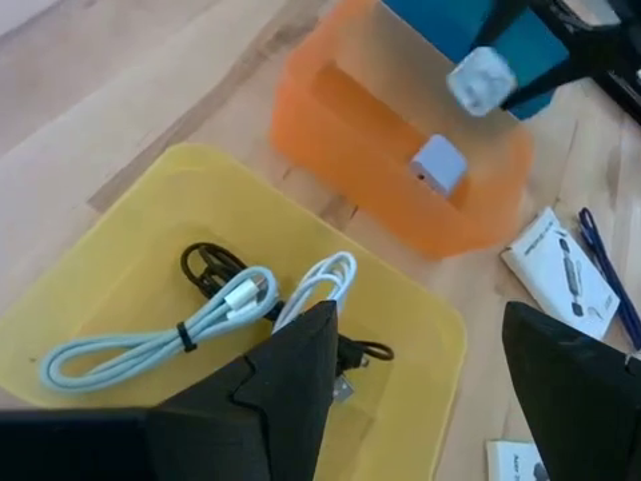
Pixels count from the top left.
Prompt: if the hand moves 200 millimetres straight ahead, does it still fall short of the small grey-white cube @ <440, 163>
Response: Yes.

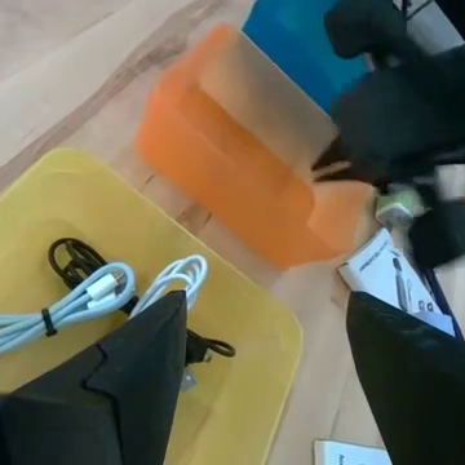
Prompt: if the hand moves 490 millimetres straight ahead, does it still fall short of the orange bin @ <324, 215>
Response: No.

